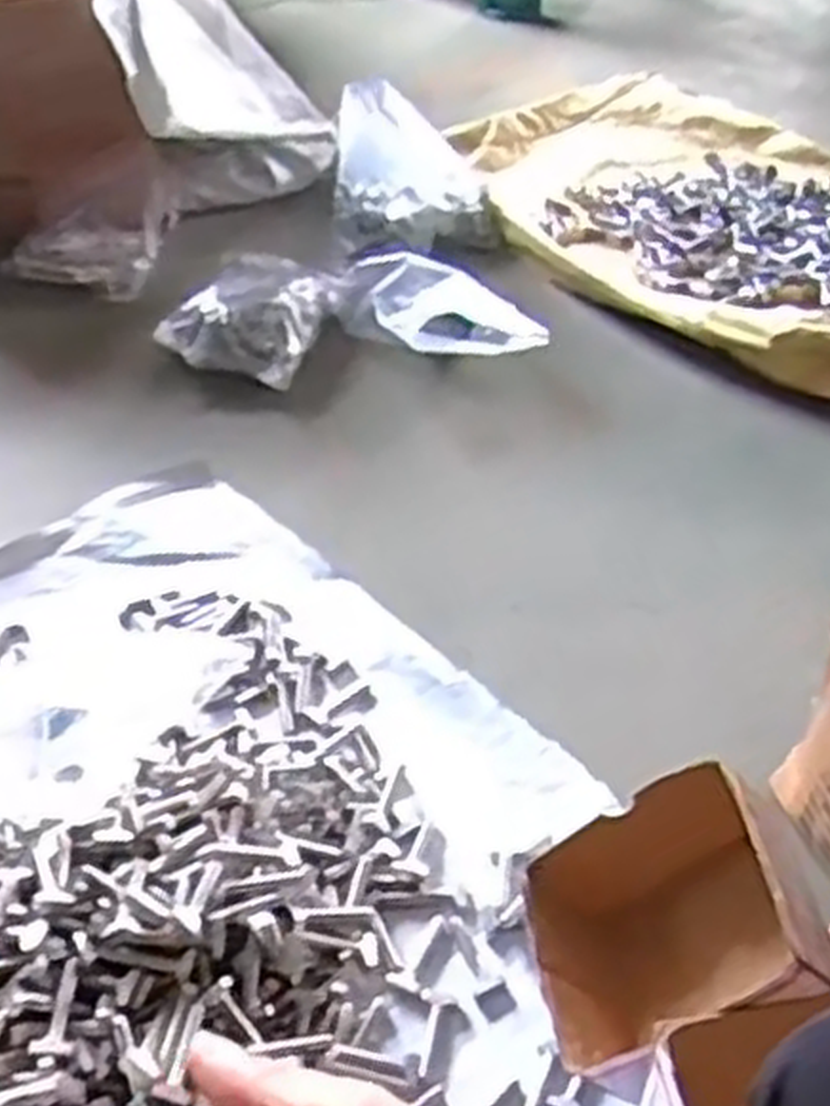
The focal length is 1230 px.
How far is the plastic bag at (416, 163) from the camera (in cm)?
134.6
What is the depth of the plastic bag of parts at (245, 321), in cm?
123.8
